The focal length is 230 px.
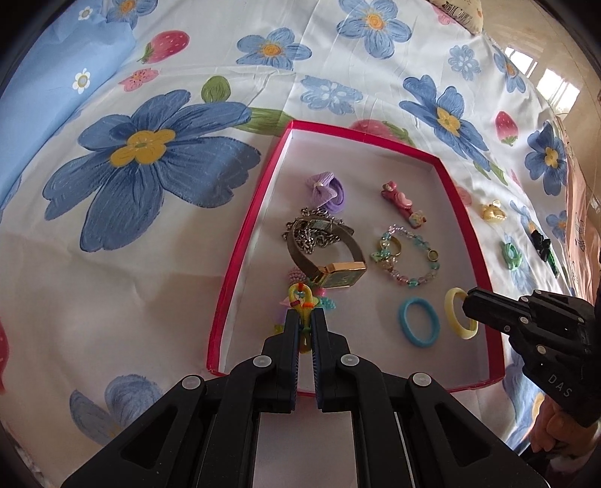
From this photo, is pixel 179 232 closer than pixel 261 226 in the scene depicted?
Yes

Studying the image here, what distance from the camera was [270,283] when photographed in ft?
0.539

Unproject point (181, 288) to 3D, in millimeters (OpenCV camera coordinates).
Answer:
(-86, 22, 144)

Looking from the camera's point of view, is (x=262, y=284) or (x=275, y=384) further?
(x=262, y=284)

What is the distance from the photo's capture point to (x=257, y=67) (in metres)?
0.301

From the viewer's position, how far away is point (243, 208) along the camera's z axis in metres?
0.194

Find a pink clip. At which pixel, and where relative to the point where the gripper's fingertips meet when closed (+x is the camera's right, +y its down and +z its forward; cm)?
(400, 205), offset (10.0, -8.9, 9.1)

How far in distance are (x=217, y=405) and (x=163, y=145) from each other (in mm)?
263

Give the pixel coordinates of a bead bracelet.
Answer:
(411, 259)

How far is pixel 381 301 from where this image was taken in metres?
0.170

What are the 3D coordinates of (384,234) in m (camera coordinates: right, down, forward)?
(0.071, -0.021, 0.197)

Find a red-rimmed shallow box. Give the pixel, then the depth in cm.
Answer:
(240, 240), 15.2 cm

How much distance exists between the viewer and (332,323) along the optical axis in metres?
0.156

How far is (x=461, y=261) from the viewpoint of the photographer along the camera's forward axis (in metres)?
0.197

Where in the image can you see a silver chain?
(312, 233)

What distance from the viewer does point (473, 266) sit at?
183 millimetres

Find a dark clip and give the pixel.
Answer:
[541, 244]

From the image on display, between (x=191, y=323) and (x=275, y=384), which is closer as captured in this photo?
(x=275, y=384)

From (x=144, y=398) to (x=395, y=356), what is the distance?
0.166m

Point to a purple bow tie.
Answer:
(325, 190)

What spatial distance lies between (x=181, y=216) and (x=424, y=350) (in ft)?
0.732

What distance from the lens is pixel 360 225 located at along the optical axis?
20.9cm

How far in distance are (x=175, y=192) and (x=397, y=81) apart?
1.680 feet
